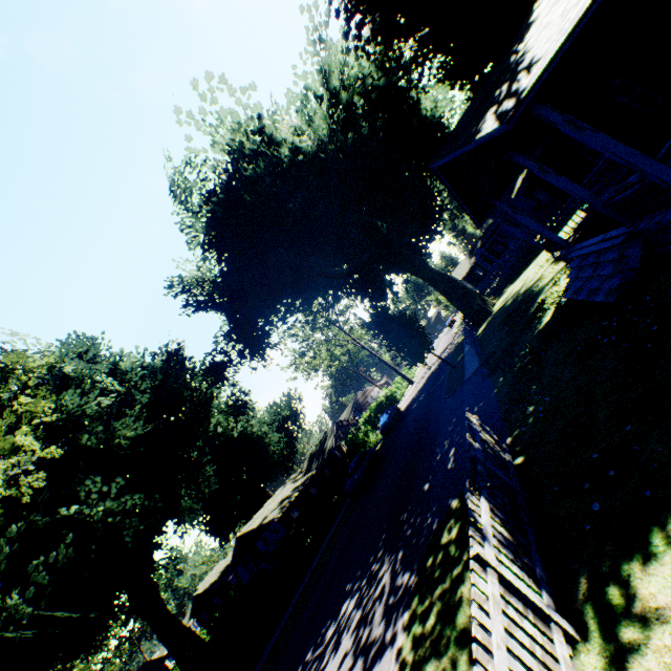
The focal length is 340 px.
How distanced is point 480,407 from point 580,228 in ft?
29.3

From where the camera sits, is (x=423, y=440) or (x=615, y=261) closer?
(x=615, y=261)

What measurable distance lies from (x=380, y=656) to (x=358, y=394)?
201 feet

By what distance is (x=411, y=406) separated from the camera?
33469 mm

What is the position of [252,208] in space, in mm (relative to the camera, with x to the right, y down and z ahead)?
(-5594, -8549, 22516)

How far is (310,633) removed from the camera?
1166 cm

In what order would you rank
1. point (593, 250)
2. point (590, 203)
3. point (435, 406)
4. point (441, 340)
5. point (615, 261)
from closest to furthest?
point (590, 203)
point (615, 261)
point (593, 250)
point (435, 406)
point (441, 340)

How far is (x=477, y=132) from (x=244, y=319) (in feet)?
85.9

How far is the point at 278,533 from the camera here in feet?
121

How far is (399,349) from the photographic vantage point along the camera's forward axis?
84.2 ft

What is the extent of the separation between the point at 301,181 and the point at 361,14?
1088cm

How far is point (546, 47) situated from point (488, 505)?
8103 millimetres

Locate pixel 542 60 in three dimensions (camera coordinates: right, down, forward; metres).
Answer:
(3.68, -4.90, 5.97)

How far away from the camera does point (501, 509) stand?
17.2ft

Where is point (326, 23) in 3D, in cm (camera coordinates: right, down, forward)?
(-45, -1566, 1684)

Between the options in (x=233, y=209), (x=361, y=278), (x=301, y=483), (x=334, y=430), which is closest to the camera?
(x=233, y=209)

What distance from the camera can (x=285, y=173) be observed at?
2455 centimetres

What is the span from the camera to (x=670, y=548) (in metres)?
3.44

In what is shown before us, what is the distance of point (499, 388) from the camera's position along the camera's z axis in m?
12.3

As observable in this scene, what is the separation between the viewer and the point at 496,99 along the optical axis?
25.3ft

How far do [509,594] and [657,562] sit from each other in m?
1.52

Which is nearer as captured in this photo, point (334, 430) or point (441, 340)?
point (334, 430)

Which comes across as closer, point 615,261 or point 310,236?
point 615,261
